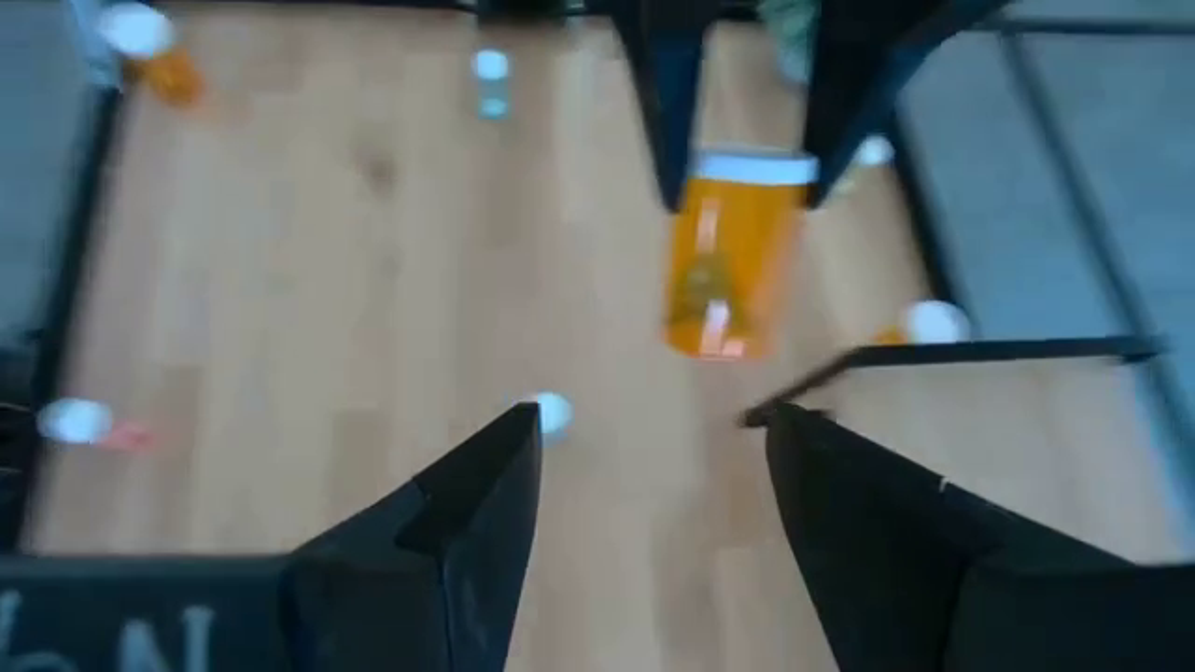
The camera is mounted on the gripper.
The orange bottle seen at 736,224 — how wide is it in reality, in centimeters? The orange bottle seen at 736,224: about 3.9 cm.
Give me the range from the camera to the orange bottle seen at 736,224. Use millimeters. The depth is 190 mm.
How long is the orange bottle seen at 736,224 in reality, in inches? 2.7 in end to end.
